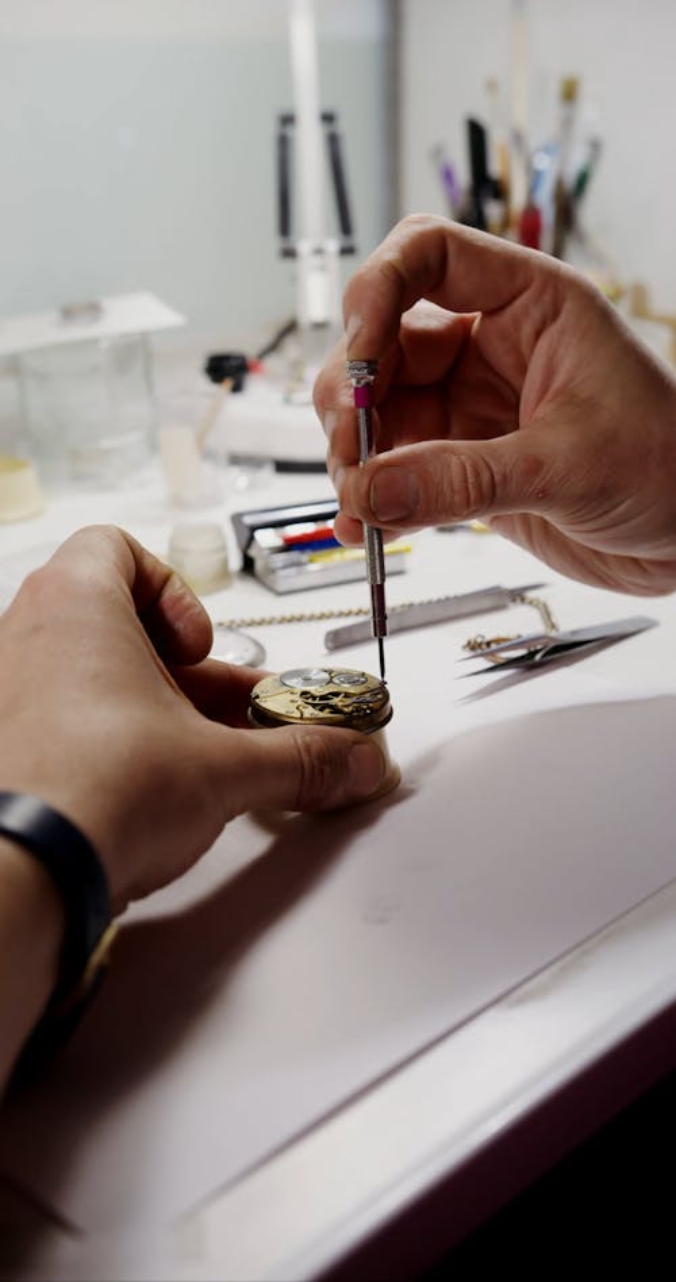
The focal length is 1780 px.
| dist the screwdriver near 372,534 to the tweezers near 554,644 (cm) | 8.0 |
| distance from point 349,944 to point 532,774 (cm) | 9.3 |
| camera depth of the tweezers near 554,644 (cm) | 60.6 |
